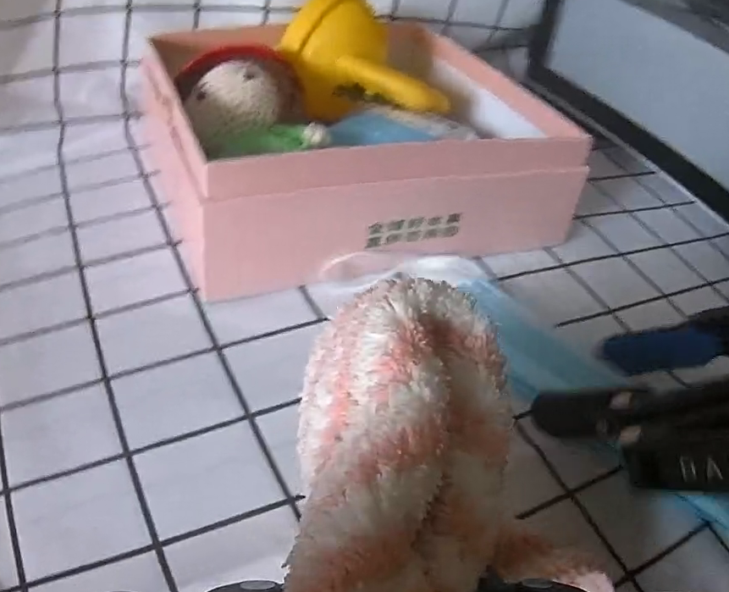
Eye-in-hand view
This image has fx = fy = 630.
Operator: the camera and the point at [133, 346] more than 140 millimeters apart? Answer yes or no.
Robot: yes
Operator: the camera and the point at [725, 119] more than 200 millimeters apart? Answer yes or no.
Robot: yes
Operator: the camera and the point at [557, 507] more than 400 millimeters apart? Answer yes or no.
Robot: no
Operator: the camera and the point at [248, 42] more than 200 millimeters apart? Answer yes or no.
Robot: yes
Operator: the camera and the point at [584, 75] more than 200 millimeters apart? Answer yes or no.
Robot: yes
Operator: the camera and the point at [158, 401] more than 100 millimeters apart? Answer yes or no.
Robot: yes
